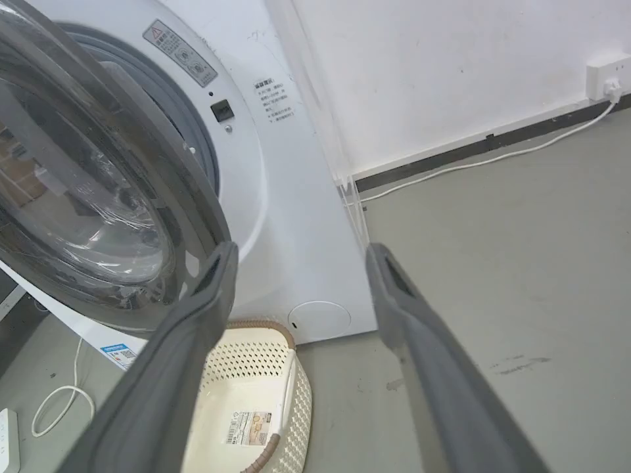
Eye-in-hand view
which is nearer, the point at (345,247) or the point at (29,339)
the point at (345,247)
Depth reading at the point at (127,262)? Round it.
19 inches
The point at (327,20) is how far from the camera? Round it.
30 inches
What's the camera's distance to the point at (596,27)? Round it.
31 inches
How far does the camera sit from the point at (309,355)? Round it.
26 inches
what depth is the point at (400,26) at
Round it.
31 inches
